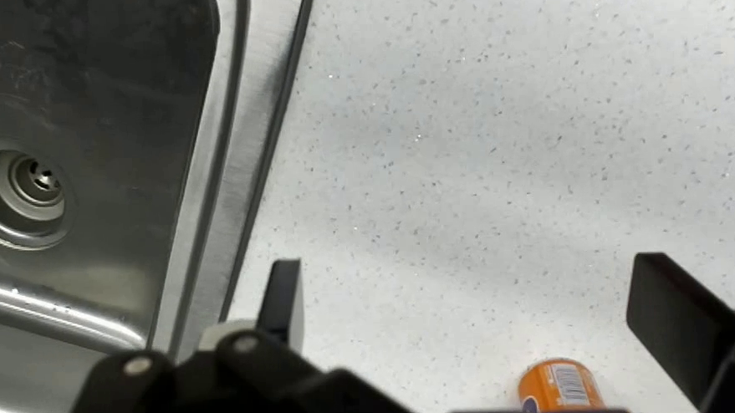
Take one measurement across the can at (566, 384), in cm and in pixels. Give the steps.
Real span ≈ 5.7 cm
Opposite edges: (517, 387), (594, 383)
Span in pixels = √((594 − 517)² + (387 − 383)²) = 77 px
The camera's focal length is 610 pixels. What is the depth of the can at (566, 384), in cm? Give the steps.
Depth = focal length × real span / span in pixels = 610 × 5.7 / 77 = 45.2 cm
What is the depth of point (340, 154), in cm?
40.8
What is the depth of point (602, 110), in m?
0.382
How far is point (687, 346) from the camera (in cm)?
13.4
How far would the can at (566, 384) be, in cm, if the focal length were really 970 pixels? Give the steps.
Depth = focal length × real span / span in pixels = 970 × 5.7 / 77 = 71.8 cm
